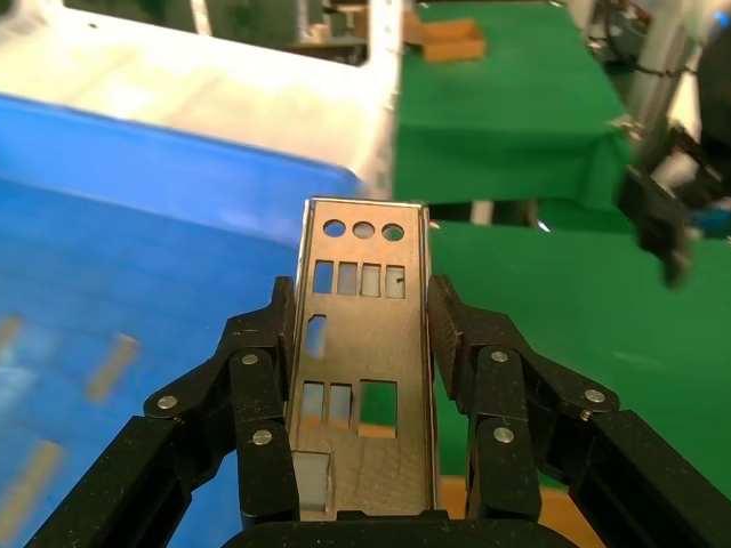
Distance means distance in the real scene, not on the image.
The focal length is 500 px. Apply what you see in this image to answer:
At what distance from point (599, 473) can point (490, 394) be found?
25 mm

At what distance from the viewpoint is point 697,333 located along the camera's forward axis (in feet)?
2.154

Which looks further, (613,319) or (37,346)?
(613,319)

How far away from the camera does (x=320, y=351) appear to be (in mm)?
160

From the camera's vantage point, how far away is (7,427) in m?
0.238

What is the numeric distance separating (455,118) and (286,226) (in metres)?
0.947

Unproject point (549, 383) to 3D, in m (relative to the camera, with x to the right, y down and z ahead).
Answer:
(0.041, 0.025, 0.114)

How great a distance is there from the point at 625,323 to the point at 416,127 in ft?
2.363

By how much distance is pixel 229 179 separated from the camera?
0.361 m

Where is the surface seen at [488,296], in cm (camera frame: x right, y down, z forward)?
(17.0, 3.1, 71.1)

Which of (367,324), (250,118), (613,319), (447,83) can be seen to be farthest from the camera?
(447,83)

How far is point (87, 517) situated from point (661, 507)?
0.093 meters

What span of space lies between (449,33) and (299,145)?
124.9cm

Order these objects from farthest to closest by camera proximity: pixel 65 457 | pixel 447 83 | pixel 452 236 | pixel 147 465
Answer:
pixel 447 83 → pixel 452 236 → pixel 65 457 → pixel 147 465

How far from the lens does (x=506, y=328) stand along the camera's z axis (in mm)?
135

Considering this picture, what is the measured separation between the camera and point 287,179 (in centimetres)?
35.2

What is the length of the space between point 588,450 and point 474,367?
0.031m

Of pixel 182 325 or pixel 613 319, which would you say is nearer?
pixel 182 325

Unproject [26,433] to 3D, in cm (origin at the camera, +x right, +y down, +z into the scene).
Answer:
(-17.2, 8.1, 23.7)

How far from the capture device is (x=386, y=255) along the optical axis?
0.181 metres

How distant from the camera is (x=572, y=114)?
1.205 metres

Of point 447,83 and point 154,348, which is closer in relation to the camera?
point 154,348

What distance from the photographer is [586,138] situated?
1.184m
